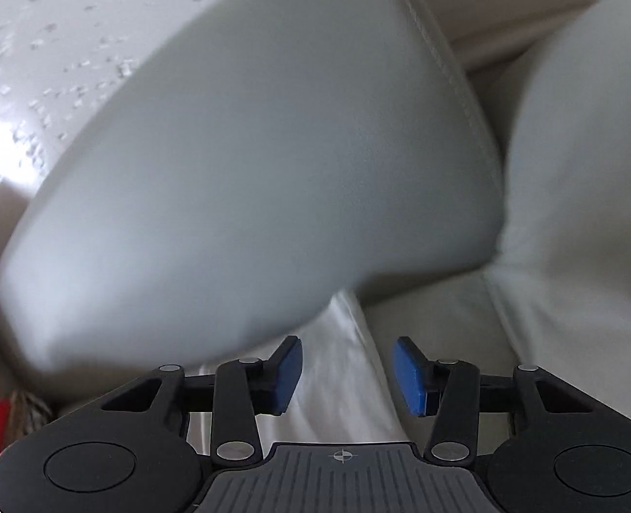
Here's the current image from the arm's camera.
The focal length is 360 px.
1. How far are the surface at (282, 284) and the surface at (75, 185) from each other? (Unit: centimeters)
19.2 centimeters
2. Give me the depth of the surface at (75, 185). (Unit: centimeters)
24.7 centimeters
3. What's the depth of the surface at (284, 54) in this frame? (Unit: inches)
6.7 inches
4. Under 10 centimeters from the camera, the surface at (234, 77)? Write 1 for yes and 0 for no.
0
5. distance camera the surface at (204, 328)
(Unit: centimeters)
28.0 centimeters
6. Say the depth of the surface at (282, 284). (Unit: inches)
9.5 inches
